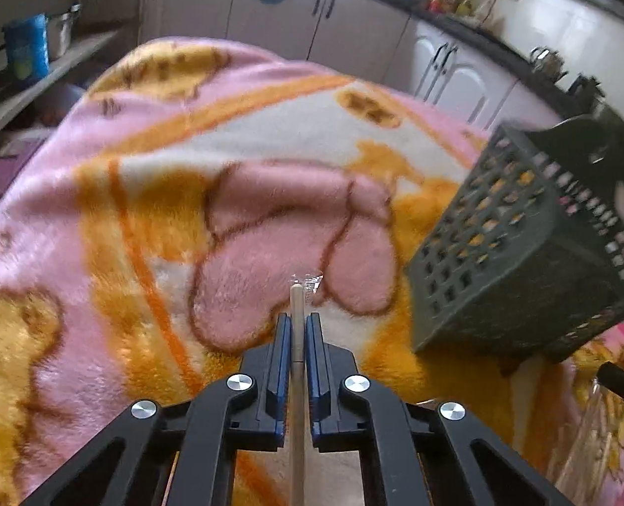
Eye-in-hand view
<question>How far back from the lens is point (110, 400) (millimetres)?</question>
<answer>106 millimetres.</answer>
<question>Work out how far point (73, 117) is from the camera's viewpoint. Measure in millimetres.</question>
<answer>211 millimetres.</answer>
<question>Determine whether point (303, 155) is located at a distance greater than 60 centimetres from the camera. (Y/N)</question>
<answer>N.</answer>
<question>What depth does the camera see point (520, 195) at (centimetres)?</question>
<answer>10.9 centimetres.</answer>
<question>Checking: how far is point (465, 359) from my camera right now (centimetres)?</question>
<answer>17.3 centimetres.</answer>
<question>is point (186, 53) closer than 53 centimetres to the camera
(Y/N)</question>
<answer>Y.</answer>
